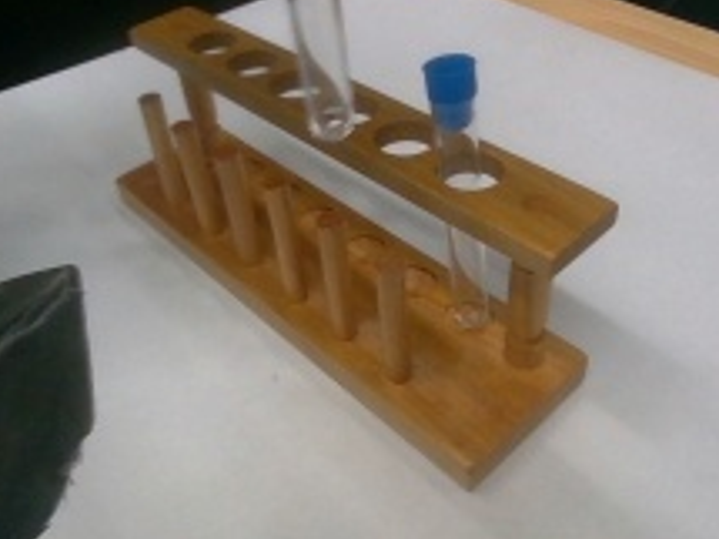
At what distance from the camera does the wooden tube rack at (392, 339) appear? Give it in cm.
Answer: 25.1 cm
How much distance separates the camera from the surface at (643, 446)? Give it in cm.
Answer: 25.6 cm
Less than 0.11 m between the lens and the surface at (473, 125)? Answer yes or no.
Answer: No
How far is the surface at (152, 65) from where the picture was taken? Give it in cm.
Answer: 50.0 cm
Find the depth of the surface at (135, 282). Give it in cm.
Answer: 33.8 cm
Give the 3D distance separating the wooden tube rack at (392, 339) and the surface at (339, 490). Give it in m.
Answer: 0.055 m
